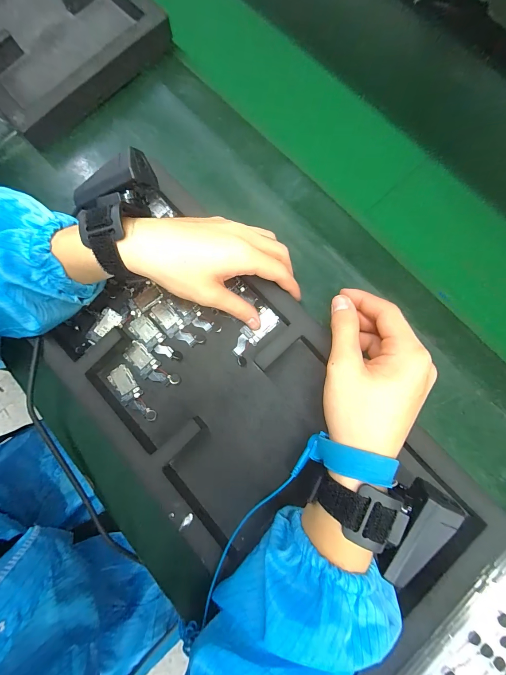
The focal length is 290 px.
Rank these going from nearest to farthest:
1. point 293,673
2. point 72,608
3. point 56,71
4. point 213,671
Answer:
point 293,673 → point 213,671 → point 72,608 → point 56,71

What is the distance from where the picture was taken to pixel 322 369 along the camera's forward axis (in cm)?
29.5

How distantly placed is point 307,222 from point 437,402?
0.233 m

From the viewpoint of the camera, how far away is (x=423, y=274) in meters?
0.321

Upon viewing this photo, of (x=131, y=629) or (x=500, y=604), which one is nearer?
(x=500, y=604)

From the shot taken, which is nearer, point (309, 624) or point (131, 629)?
point (309, 624)

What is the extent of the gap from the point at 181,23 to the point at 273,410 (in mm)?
576

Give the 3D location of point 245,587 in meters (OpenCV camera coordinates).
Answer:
(-0.005, 0.182, 0.214)

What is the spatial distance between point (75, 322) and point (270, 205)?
0.818ft

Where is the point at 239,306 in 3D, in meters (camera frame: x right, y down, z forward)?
(-0.013, -0.029, 0.275)

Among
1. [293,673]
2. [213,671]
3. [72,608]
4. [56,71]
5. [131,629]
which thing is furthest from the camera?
[56,71]

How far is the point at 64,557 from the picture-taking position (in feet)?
0.781

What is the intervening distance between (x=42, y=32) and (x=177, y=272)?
41.8 cm

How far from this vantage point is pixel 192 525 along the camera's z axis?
0.254 m

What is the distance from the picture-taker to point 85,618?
0.227 metres

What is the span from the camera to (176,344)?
304 millimetres

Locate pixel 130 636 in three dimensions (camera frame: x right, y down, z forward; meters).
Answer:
(-0.138, 0.337, 0.332)

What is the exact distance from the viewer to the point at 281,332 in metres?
0.287

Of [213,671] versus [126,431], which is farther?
[126,431]

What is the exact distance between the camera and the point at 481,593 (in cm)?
23.9

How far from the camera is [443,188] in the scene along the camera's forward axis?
0.346 m

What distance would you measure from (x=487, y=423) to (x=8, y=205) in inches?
18.35

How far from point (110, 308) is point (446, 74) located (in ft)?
1.917
